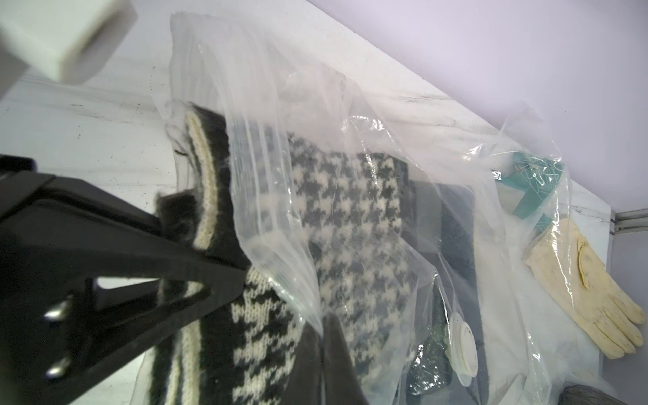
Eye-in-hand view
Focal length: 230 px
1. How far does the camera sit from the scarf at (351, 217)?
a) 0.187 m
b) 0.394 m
a) 0.187 m
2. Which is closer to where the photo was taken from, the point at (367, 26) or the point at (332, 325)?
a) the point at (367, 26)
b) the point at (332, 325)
b) the point at (332, 325)
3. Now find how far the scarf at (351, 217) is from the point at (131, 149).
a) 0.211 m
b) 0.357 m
b) 0.357 m
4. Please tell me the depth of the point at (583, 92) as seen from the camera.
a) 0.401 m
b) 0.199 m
a) 0.401 m
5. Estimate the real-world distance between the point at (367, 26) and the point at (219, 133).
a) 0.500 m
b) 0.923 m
a) 0.500 m
